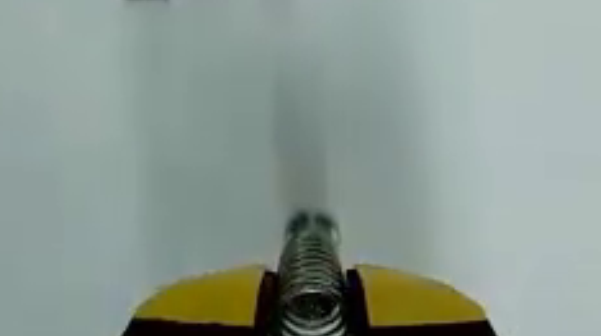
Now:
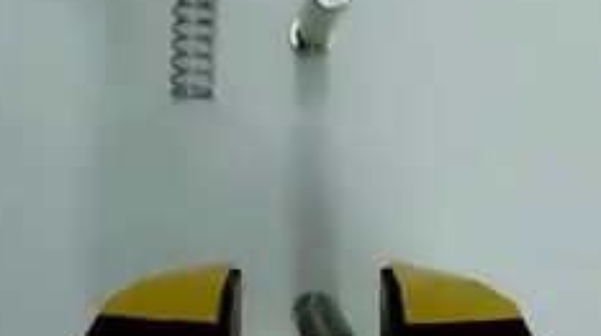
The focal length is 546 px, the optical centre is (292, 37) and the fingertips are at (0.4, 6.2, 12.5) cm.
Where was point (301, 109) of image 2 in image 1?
out of view
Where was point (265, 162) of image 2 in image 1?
[231, 63]
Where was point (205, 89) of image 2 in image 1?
out of view
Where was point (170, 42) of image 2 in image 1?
out of view
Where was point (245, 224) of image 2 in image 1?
[215, 136]
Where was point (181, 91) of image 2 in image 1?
out of view
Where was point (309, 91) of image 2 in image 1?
out of view
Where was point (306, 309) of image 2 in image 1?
[289, 230]
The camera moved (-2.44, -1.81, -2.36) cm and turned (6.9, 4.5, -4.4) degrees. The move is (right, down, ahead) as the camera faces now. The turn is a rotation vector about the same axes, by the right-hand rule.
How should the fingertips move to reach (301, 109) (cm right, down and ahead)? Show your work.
In image 1: out of view, so can't triangulate
Estimated depth ≈ 19.7 cm
Right of the camera = (x − centre x) × depth / focal length = (301 − 292) × 19.7 / 546 = 0.3 cm
Down from the camera = (y − centre y) × depth / focal length = (109 − 37) × 19.7 / 546 = 2.6 cm
Offset = (right, down, depth) − fingertips = (0.3, 2.6, 19.7) − (0.4, 6.2, 12.5) = (-0.1, -3.6, 7.2) cm
Is that point where the fingertips would close? no
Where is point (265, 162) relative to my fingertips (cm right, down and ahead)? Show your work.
In image 1: (231, 63)
Lens distortion: small
With the camera's turn undone = (231, 63) rotated by (-6.9, -4.5, 4.4) degrees = (182, 124)
Disparity in x = 182 − 265 = -83 px
Pixels from centre = 182 − 292 = -110 px
Depth = (focal length × move right − pixels from centre × move ahead) / disparity = (546 × (-2.44) − (-110) × (-2.36)) / (-83) = (-1332.24 − 259.6) / (-83) = -1591.84 / (-83) = 19.2 cm
Right of the camera = (x − centre x) × depth / focal length = (265 − 292) × 19.2 / 546 = -0.9 cm
Down from the camera = (y − centre y) × depth / focal length = (162 − 37) × 19.2 / 546 = 4.4 cm
Offset = (right, down, depth) − fingertips = (-0.9, 4.4, 19.2) − (0.4, 6.2, 12.5) = (-1.3, -1.8, 6.7) cm
Is that point where the fingertips would close? no
